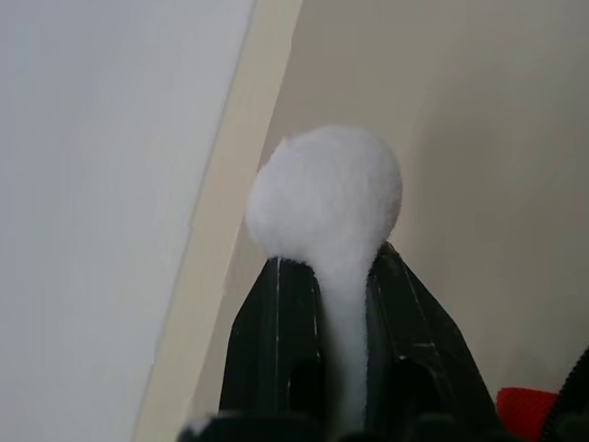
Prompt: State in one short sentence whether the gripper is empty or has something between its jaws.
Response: The gripper has a white, soft-looking object between its jaws.

Prompt: Compute the depth of the point at (372, 191) in camera coordinates. Answer in meters. Leave out the unit.
Response: 0.077

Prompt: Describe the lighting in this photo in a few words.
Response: Soft, rather dim lighting

Prompt: I want to know how far the point at (244, 25) is from the camera. Answer in meters. Leave out the unit.
Response: 0.577

Prompt: Based on this photo, what's the distance between the white ball at (322, 193) and the point at (235, 367)? Answer in meters. Leave out the unit.
Response: 0.033

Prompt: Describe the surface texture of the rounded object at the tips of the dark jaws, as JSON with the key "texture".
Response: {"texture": "fuzzy"}

